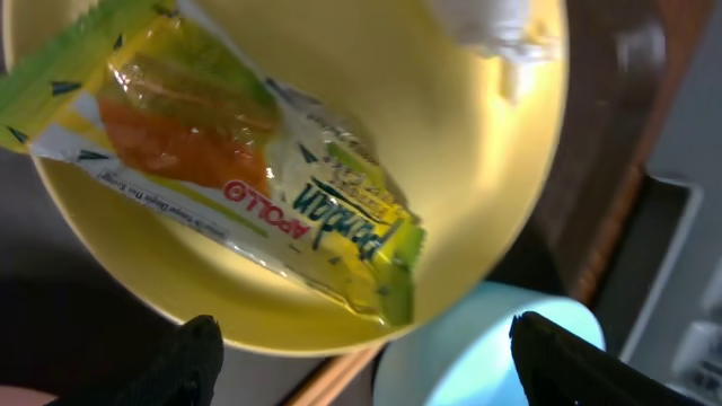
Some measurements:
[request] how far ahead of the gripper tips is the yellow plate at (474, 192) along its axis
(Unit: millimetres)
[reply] 81 millimetres
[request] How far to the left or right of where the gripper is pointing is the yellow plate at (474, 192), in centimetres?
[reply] 5.1 centimetres right
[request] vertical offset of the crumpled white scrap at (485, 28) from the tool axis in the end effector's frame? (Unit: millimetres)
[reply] 71 millimetres up
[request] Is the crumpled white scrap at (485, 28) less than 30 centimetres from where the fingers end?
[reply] yes
